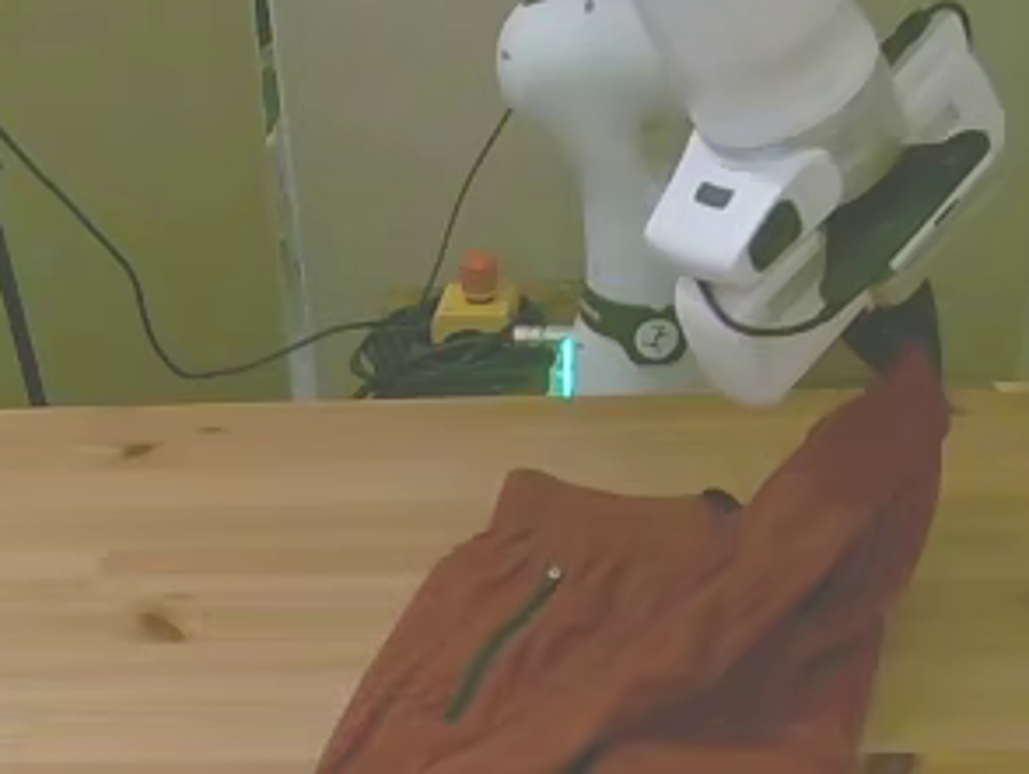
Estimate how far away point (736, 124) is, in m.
0.608
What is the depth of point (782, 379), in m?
0.678
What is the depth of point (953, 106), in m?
0.677
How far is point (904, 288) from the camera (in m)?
0.716
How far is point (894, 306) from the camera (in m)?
0.716
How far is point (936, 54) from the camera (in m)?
0.660
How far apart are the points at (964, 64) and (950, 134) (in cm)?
3.3
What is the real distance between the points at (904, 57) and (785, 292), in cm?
12.7
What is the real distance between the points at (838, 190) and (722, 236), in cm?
5.5
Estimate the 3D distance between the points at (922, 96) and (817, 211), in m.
0.094
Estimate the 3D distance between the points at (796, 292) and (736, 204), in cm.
6.3
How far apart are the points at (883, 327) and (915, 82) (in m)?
0.125
